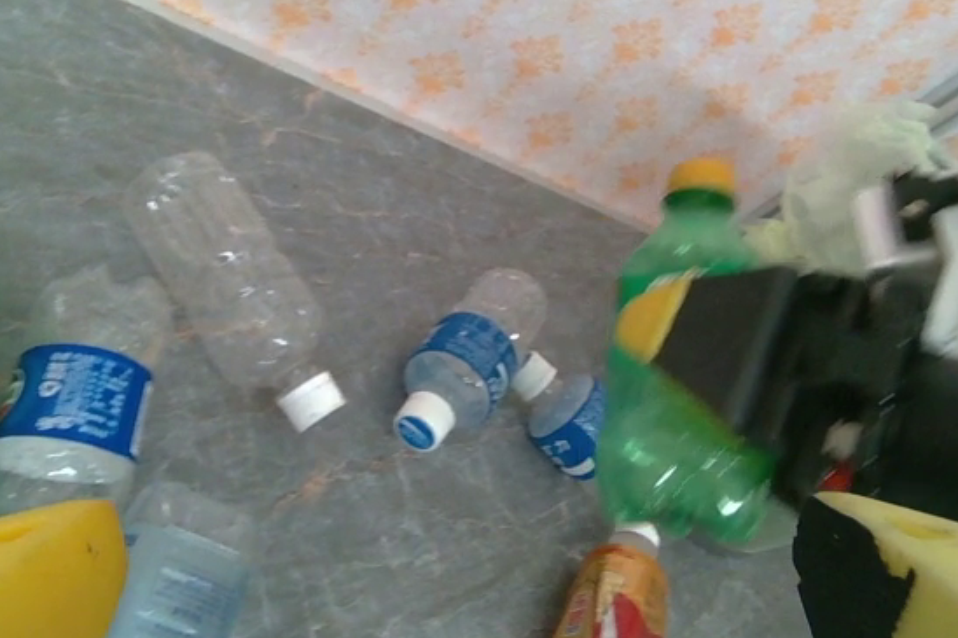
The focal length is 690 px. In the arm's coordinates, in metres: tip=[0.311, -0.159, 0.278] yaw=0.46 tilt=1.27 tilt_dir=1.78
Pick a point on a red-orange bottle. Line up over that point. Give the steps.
Red-orange bottle: pixel (603, 626)
Going straight down, the gripper lands: below the image
Offset right in the image ~ 0.265 m
Offset up in the image ~ 0.075 m
Image right, in the arm's axes = (cos(yaw), sin(yaw)) = (cos(0.46), sin(0.46)) = (0.896, 0.444)
Image up, in the arm's axes = (-sin(yaw), cos(yaw)) = (-0.444, 0.896)
Move = offset right * image right + offset up * image up = 0.265 * (0.896, 0.444) + 0.075 * (-0.444, 0.896) = (0.204, 0.185) m
Target = tip + move = (0.311, -0.159) + (0.204, 0.185) = (0.515, 0.026) m
Distance to move = sqrt(0.204**2 + 0.185**2) = 0.275 m
Already lined up (within 0.02 m)? 0.275 >= 0.02, so no
